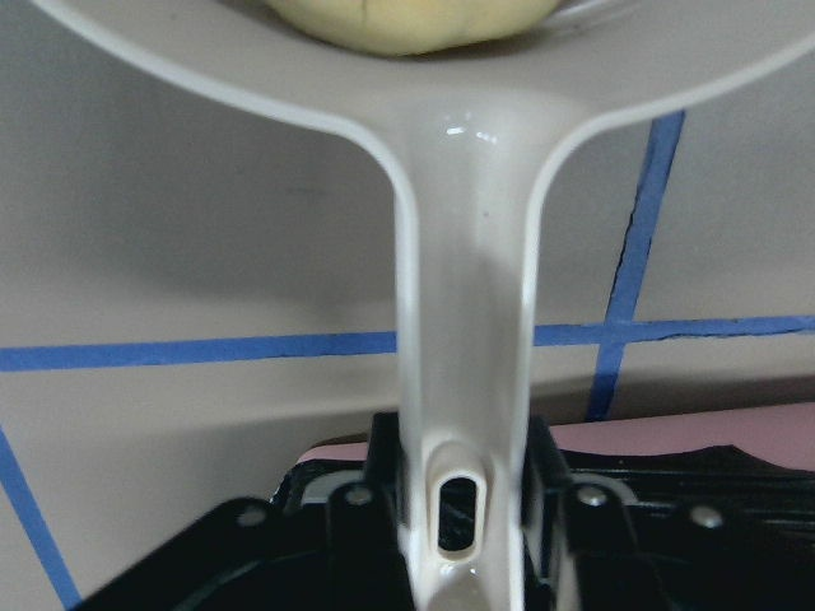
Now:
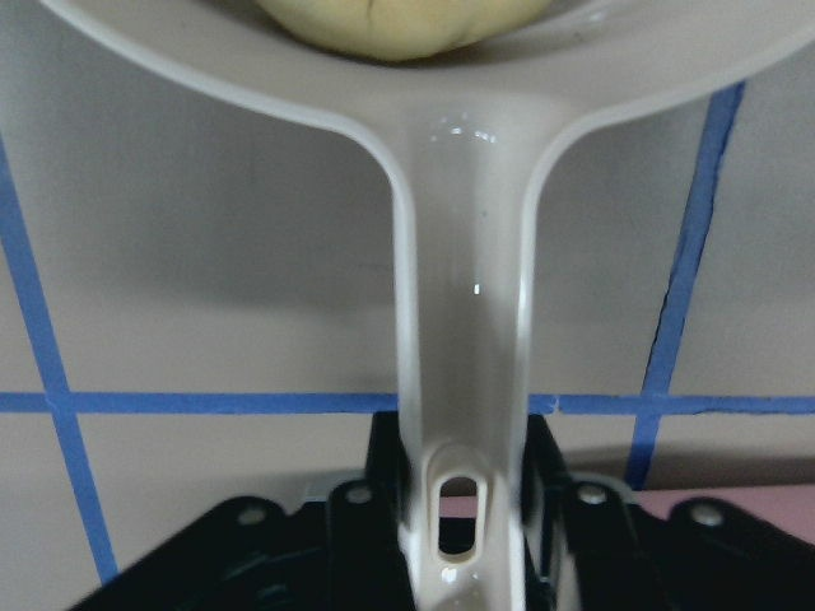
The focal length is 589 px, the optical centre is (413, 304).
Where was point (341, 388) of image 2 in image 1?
[281, 331]
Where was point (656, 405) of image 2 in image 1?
[620, 332]
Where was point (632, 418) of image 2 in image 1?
[595, 346]
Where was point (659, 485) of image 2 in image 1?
[623, 414]
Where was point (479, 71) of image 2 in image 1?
moved
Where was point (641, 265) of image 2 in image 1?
[605, 181]
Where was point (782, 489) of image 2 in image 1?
[746, 412]
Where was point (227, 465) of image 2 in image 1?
[160, 420]
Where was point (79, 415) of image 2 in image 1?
out of view
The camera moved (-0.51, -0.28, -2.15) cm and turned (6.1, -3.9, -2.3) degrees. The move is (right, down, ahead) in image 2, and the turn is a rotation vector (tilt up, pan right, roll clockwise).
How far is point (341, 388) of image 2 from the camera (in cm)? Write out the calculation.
In image 1: (281, 331)
Lens distortion: small
Corrected for the turn = (281, 331) rotated by (-6.1, 3.9, 2.3) degrees = (319, 389)
Shift in x = 319 - 341 = -22 px
Pixels from centre = 319 - 413 = -94 px
Depth = (focal length * move right - pixels from centre * move ahead) / shift = (589 * (-0.51) - (-94) * (-2.15)) / (-22) = (-300.39 - 202.1) / (-22) = -502.49 / (-22) = 22.8 cm
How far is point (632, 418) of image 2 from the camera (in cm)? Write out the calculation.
In image 1: (595, 346)
Lens distortion: small
Corrected for the turn = (595, 346) rotated by (-6.1, 3.9, 2.3) degrees = (640, 420)
Shift in x = 640 - 632 = 8 px, too small to triangulate
Depth by eye: about 23.2 cm
